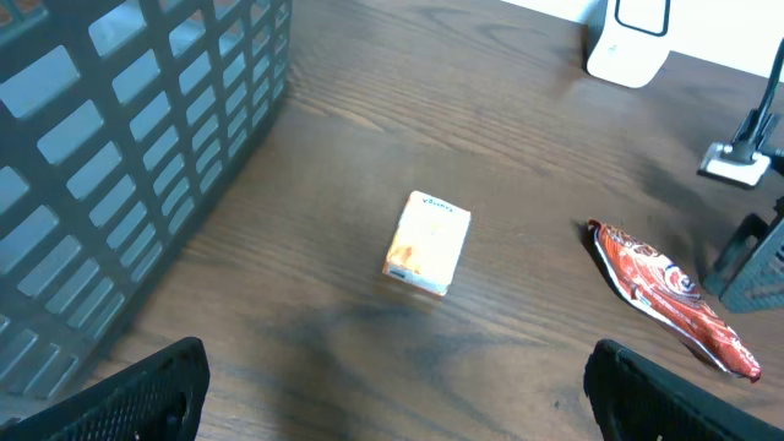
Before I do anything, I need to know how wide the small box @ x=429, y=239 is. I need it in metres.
0.052 metres.
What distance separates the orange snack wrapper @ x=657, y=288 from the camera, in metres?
0.334 metres.
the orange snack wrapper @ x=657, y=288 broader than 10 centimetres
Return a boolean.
False
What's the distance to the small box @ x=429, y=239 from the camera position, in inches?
12.2 inches.
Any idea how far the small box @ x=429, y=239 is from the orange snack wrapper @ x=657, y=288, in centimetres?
20.2 centimetres.
